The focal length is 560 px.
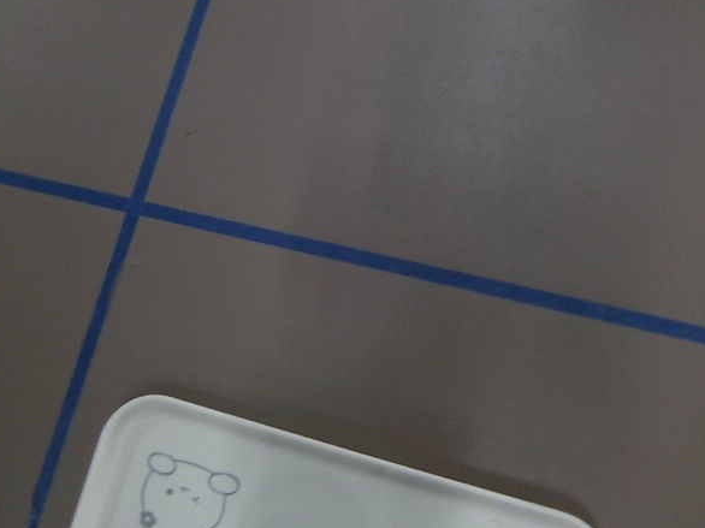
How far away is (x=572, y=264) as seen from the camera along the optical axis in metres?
0.353

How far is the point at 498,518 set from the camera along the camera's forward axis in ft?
1.065

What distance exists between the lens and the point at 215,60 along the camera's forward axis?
384 millimetres

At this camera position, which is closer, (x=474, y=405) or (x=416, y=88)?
(x=474, y=405)

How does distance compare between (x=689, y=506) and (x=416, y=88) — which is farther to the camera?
(x=416, y=88)

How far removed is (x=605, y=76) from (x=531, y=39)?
56 millimetres

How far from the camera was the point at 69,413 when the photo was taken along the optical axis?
0.360m

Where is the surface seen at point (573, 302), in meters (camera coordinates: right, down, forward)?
(0.138, 0.024, 0.348)

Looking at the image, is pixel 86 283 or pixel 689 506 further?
pixel 86 283

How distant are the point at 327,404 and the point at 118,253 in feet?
0.569

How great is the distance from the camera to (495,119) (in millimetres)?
374

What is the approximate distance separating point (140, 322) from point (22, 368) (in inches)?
3.32

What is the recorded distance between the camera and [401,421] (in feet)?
1.140

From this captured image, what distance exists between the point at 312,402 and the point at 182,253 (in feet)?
0.429

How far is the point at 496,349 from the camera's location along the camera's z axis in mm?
351

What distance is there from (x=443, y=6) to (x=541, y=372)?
0.257 metres

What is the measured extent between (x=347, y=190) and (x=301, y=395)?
0.450 ft

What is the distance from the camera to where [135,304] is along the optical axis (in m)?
0.371

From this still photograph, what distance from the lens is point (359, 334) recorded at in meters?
0.358

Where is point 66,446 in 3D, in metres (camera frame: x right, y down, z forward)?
(-0.184, 0.118, 0.357)

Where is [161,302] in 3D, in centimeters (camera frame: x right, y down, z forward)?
(-12.7, 2.6, 37.0)
